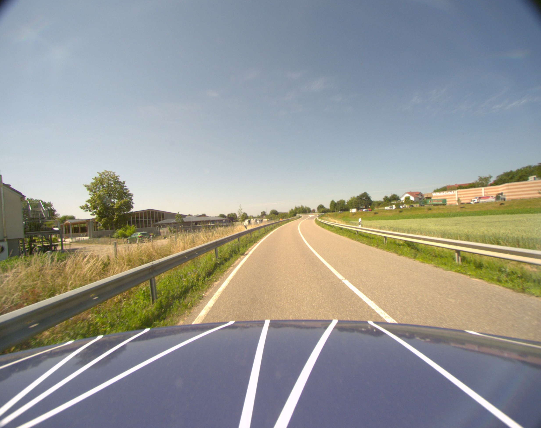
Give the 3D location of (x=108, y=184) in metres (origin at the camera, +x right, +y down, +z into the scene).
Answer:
(-35.23, -6.23, 43.12)

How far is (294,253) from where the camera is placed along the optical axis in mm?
9103

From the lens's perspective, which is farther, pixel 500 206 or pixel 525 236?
pixel 500 206

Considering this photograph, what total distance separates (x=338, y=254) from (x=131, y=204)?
5085 centimetres

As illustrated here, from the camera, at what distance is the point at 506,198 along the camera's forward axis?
254 ft

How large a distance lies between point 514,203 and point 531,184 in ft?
36.0

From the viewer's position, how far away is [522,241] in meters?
11.0

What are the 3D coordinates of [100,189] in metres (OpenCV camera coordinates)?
(-36.50, -5.22, 42.45)

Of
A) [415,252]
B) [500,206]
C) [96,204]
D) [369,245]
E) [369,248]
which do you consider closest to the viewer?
[415,252]

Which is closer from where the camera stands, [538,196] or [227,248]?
[227,248]

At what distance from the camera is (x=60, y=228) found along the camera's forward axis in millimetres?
20790

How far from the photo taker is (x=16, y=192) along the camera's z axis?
17847 mm

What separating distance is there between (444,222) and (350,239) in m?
24.7

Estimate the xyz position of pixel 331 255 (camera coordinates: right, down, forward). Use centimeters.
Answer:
(262, 178, 858)

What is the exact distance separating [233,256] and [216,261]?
3.13 ft

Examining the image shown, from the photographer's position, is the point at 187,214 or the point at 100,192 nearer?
the point at 100,192

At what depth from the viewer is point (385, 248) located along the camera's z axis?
9.54 m

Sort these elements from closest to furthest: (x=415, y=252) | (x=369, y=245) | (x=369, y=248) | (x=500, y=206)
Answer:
(x=415, y=252) → (x=369, y=248) → (x=369, y=245) → (x=500, y=206)

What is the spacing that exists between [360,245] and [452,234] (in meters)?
9.90

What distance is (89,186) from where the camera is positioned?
41.4 metres

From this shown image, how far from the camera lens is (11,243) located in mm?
17634

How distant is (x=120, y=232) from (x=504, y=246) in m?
50.4

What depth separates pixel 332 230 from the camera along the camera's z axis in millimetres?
20510
